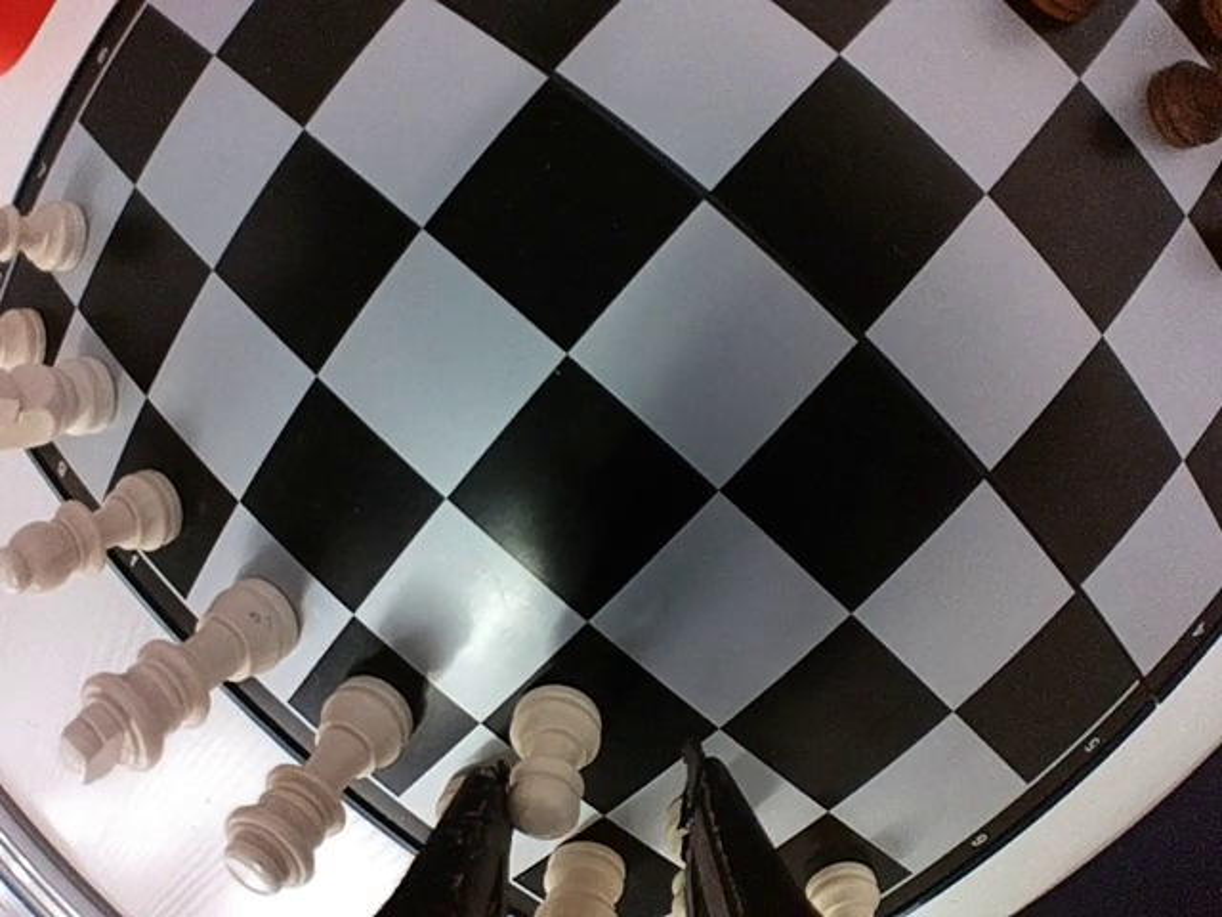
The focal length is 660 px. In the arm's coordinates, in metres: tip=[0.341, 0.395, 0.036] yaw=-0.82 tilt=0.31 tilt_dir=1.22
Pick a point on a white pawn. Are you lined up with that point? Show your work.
White pawn: at (550, 749)
Where the gripper would land: (594, 788)
Error right in the image: about -0.009 m
Error up in the image: about 0.003 m
Image right, in the arm's axes = (cos(yaw), sin(yaw)) = (cos(-0.82), sin(-0.82)) = (0.682, -0.731)
Image up, in the arm's axes = (-sin(yaw), cos(yaw)) = (0.731, 0.682)
Move = error right * image right + error up * image up = -0.009 * (0.682, -0.731) + 0.003 * (0.731, 0.682) = (-0.004, 0.009) m
Goal = tip + move = (0.341, 0.395) + (-0.004, 0.009) = (0.337, 0.404) m
Length of the move = sqrt((-0.004)^2 + 0.009^2) = 0.010 m
Lined up (within 0.02 m)? 0.010 < 0.02, so yes
